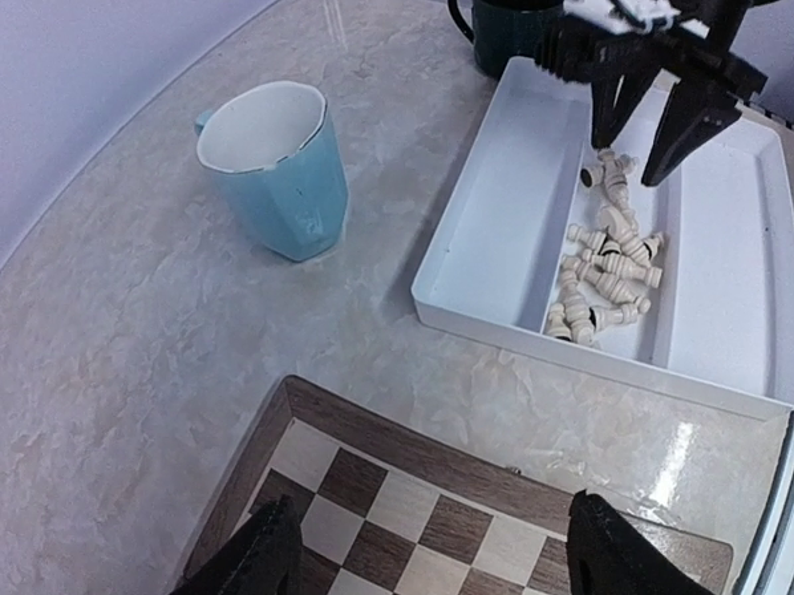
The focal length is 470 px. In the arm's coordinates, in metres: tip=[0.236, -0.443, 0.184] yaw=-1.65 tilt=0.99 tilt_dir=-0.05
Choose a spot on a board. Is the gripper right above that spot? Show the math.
Board: pixel (398, 502)
Where the gripper would land: (447, 533)
Gap right in the image ~ -0.025 m
Gap up in the image ~ 0.017 m
Image right, in the arm's axes = (cos(yaw), sin(yaw)) = (cos(-1.65), sin(-1.65)) = (-0.079, -0.997)
Image up, in the arm's axes = (-sin(yaw), cos(yaw)) = (0.997, -0.079)
Move = gap right * image right + gap up * image up = -0.025 * (-0.079, -0.997) + 0.017 * (0.997, -0.079) = (0.019, 0.024) m
New position = tip + move = (0.236, -0.443) + (0.019, 0.024) = (0.255, -0.419) m
Length of the move = sqrt(0.019**2 + 0.024**2) = 0.031 m
Lined up (within 0.02 m)? 0.031 >= 0.02, so no
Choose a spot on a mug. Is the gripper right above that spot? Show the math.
Mug: pixel (279, 170)
Where the gripper would land: (447, 533)
Gap right in the image ~ -0.082 m
Gap up in the image ~ 0.177 m
Image right, in the arm's axes = (cos(yaw), sin(yaw)) = (cos(-1.65), sin(-1.65)) = (-0.079, -0.997)
Image up, in the arm's axes = (-sin(yaw), cos(yaw)) = (0.997, -0.079)
Move = gap right * image right + gap up * image up = -0.082 * (-0.079, -0.997) + 0.177 * (0.997, -0.079) = (0.183, 0.068) m
New position = tip + move = (0.236, -0.443) + (0.183, 0.068) = (0.419, -0.375) m
Length of the move = sqrt(0.183**2 + 0.068**2) = 0.195 m
Lined up (within 0.02 m)? 0.195 >= 0.02, so no
